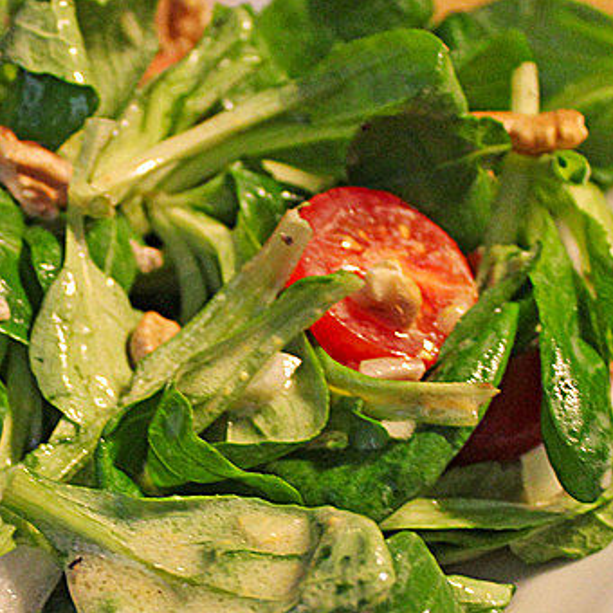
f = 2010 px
Q: Of the salad @ [82, 383] and the lamb's lettuce leaf @ [577, 71], which has the smaller depth?
A: salad
Q: Distance of the green leaf @ [197, 556] from the lens, in mm?
A: 249
